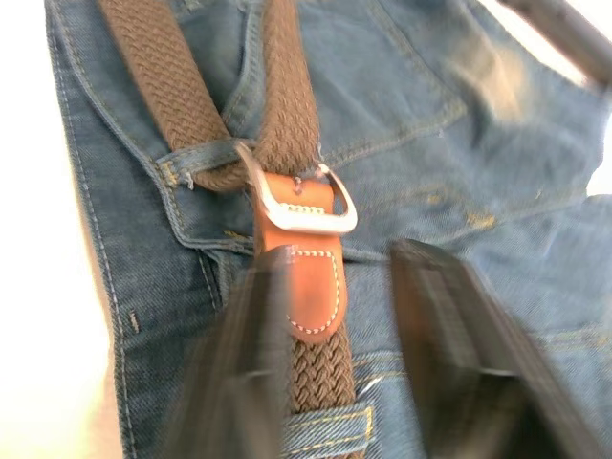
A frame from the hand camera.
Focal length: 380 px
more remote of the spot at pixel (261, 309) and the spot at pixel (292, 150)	the spot at pixel (292, 150)
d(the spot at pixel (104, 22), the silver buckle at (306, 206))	14 centimetres
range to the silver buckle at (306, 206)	12 centimetres
